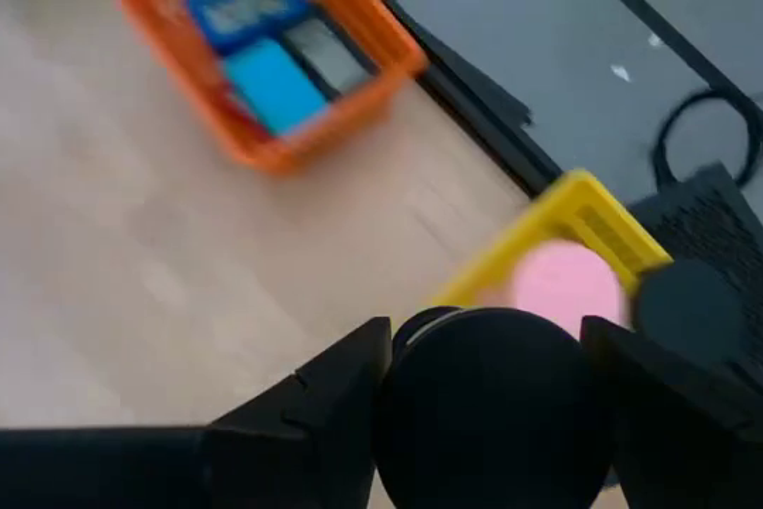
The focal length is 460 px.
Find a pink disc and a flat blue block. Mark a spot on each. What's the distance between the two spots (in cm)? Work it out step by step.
Pink disc: at (564, 287), depth ≈ 18.1 cm
Flat blue block: at (276, 82), depth ≈ 25.9 cm
Difference in the image plane ≈ 18.0 cm
Depth difference = 25.9 - 18.1 = 7.8 cm
Total distance = √(difference in the image plane² + depth difference²) = √(18.0² + 7.8²) = 19.6 cm
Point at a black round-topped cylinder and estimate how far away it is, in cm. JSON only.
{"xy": [493, 403], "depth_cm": 8.7}
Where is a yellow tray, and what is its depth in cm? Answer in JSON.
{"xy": [587, 228], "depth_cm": 24.5}
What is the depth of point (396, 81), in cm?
24.7
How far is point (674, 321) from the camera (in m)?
0.184
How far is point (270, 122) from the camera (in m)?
0.253
